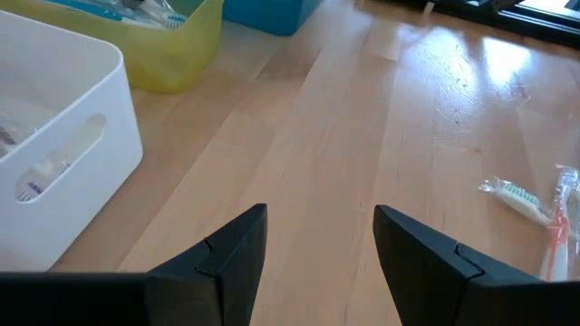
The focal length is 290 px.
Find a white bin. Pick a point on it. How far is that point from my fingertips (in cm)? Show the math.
Where the fingertips would meet: at (319, 217), depth ≈ 11.0 cm
White bin: at (65, 94), depth ≈ 22.0 cm
Forward = object depth - fingertip depth = 22.0 - 11.0 = 11.0 cm
Right of the fingertips ≈ -18.2 cm
Down from the fingertips ≈ -7.3 cm
Distance = √(forward² + right² + down²) = √(11.0² + (-18.2)² + (-7.3)²) = 22.5 cm
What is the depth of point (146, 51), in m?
0.249
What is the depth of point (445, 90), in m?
0.341
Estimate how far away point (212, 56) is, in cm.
32.1
